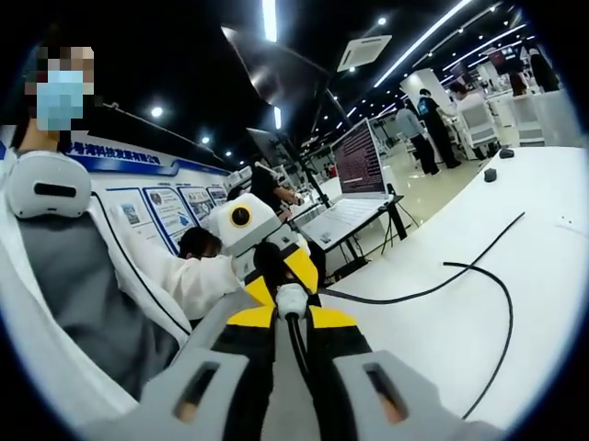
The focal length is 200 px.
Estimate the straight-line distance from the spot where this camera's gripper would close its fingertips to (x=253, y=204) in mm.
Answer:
152

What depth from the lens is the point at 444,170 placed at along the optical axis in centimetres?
264.8

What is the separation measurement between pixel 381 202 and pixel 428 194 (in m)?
2.559

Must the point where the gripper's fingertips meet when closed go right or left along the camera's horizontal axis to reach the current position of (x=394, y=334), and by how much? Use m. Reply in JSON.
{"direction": "right", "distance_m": 0.181}

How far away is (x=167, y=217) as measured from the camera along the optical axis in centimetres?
182.8

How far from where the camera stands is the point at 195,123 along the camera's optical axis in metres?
2.453

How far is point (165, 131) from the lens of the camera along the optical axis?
2077 millimetres

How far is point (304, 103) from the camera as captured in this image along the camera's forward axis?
58.0cm

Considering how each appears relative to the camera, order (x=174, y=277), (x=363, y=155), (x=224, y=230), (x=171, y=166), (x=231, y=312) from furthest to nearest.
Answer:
(x=171, y=166) → (x=363, y=155) → (x=174, y=277) → (x=231, y=312) → (x=224, y=230)

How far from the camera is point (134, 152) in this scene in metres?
1.676

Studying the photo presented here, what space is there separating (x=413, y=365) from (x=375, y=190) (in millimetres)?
489

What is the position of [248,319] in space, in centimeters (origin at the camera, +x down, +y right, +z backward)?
(5.2, -2.4, -9.2)

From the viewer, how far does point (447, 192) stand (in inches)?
79.60

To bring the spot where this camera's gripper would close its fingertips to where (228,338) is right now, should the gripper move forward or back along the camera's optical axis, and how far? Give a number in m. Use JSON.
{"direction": "back", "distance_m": 0.052}

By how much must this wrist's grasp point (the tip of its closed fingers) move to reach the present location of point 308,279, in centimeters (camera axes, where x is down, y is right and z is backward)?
(-1.8, 0.7, -1.7)

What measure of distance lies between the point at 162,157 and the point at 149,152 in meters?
0.286

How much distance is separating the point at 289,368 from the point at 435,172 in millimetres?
3887

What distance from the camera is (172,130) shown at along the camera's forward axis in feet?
7.233

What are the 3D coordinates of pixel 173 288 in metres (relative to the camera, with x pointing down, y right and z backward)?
(0.130, -0.234, -0.306)

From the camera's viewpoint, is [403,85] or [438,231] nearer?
[438,231]

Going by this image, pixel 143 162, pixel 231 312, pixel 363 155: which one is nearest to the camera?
pixel 231 312

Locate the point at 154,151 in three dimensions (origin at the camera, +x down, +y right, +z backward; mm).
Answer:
(-1015, -2019, -2114)

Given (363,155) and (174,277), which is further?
(363,155)

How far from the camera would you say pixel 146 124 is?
65.92 inches

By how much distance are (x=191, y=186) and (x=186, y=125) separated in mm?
979

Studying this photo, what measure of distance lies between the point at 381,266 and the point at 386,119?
5858 mm

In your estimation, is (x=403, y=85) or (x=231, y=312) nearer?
(x=231, y=312)
